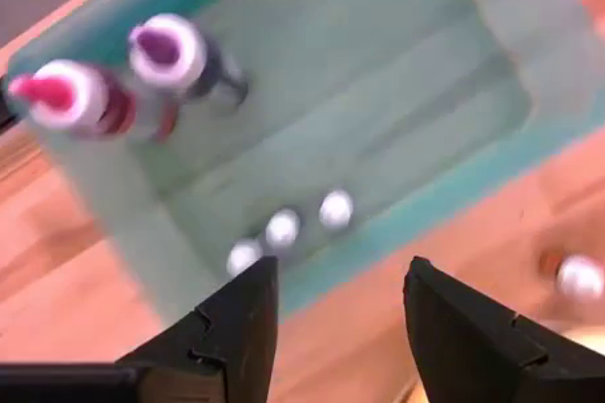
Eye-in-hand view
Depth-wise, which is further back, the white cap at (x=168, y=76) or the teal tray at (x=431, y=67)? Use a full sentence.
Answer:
When the white cap at (x=168, y=76) and the teal tray at (x=431, y=67) are compared by camera distance, the farther is the teal tray.
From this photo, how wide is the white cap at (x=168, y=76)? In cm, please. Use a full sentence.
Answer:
The white cap at (x=168, y=76) has a width of 3.0 cm.
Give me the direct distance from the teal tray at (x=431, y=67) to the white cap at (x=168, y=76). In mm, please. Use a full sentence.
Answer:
The Euclidean distance from the teal tray at (x=431, y=67) to the white cap at (x=168, y=76) measures 162 mm.
